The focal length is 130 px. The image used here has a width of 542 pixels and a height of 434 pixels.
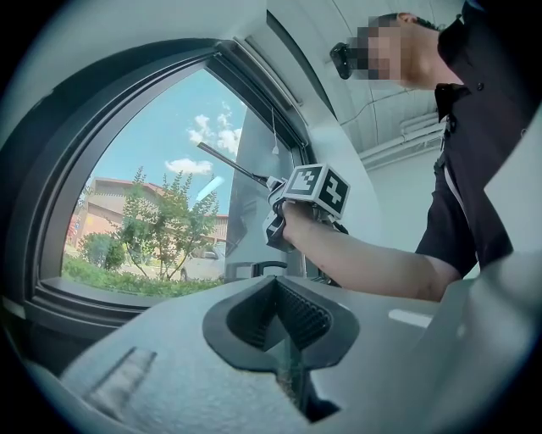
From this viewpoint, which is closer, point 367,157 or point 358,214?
point 358,214

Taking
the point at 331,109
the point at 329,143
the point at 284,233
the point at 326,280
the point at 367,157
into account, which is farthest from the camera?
the point at 367,157

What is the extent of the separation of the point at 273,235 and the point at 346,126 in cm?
184.1

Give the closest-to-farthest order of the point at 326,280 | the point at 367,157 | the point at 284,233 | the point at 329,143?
the point at 284,233
the point at 326,280
the point at 329,143
the point at 367,157

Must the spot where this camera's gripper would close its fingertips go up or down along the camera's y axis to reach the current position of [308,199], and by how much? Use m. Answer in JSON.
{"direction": "up", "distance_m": 0.073}

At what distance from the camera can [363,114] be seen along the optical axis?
124.4cm

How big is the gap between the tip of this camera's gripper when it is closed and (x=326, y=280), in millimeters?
435

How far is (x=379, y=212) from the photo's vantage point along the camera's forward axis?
0.442 m

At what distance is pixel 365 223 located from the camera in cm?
47.2

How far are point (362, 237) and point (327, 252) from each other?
1.366ft

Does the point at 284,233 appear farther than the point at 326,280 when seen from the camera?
No

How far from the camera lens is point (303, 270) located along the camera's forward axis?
502mm

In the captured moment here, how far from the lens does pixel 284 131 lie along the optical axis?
2.081 ft

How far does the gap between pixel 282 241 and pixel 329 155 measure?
0.666m

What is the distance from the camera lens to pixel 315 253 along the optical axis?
187 mm

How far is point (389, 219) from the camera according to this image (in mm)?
1471

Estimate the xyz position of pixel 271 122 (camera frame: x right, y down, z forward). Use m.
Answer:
(-0.002, -0.482, 0.592)

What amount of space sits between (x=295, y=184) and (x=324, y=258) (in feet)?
0.411

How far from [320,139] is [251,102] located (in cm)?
49.9

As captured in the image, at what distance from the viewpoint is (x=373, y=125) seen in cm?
136.2

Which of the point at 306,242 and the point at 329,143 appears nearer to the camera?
the point at 306,242

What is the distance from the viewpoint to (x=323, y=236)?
185 mm

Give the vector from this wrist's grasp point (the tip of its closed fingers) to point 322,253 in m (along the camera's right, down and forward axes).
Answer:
(0.068, 0.006, 0.070)

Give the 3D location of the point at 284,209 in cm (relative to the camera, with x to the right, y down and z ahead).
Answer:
(2.3, -0.7, 22.7)

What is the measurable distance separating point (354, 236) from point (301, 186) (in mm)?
453

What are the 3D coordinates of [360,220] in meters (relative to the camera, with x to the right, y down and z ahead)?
(0.383, 0.031, 0.490)
